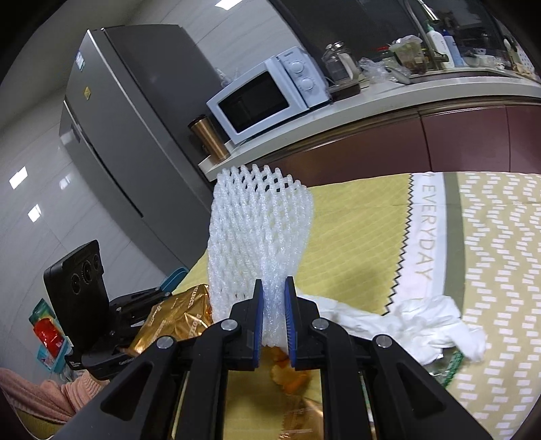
Of the crumpled white paper tissue at <422, 317> and pixel <247, 62>, the more remote from the camera is pixel <247, 62>.
Measured point to point, pixel <321, 328> and the crumpled white paper tissue at <422, 317> are 12 centimeters apart.
Pixel <412, 89> sits 35 centimeters from the camera.
Pixel <136, 136> lies at a distance from pixel <247, 62> of about 71 centimeters.
Of the two, pixel <321, 328> and pixel <356, 93>, the one nearest the camera is pixel <321, 328>.
The depth of pixel <335, 297> is 19 centimeters.
The actual distance between pixel <335, 297> and pixel <412, 89> is close to 55 centimeters.
The camera's distance to pixel <136, 136> comes out to 59 centimeters.
